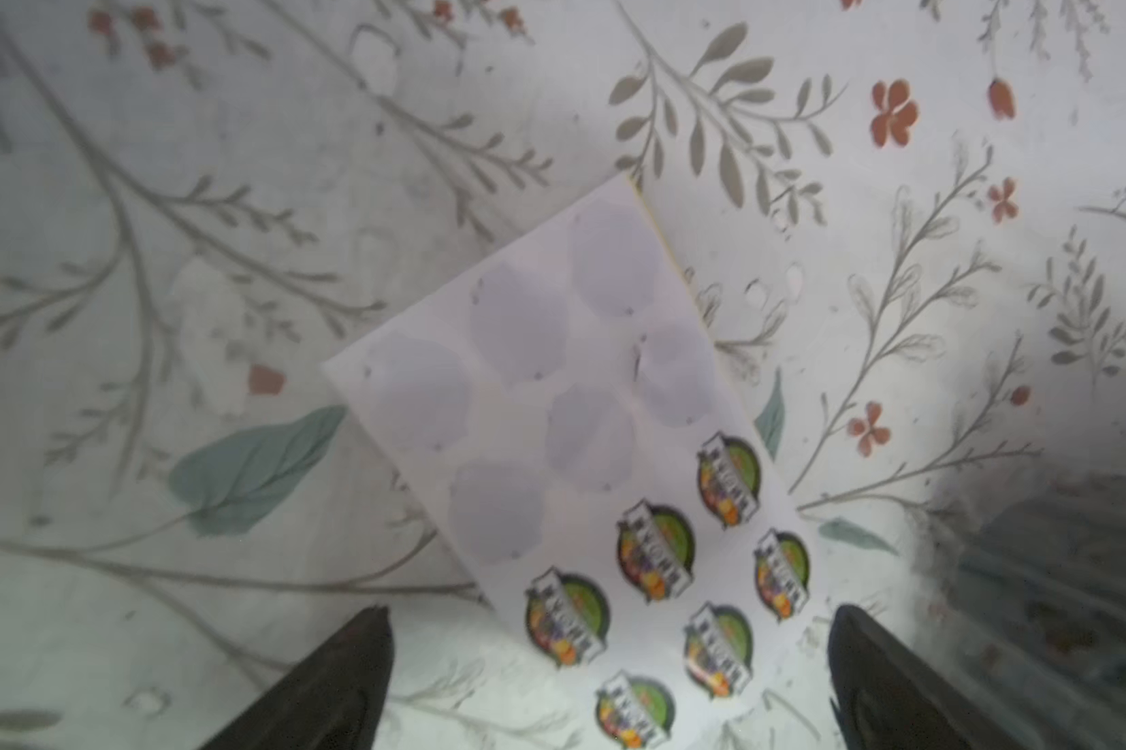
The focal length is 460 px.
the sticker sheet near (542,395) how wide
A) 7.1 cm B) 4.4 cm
A
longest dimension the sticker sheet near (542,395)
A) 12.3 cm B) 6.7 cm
A
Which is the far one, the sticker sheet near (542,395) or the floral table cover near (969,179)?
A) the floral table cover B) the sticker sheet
A
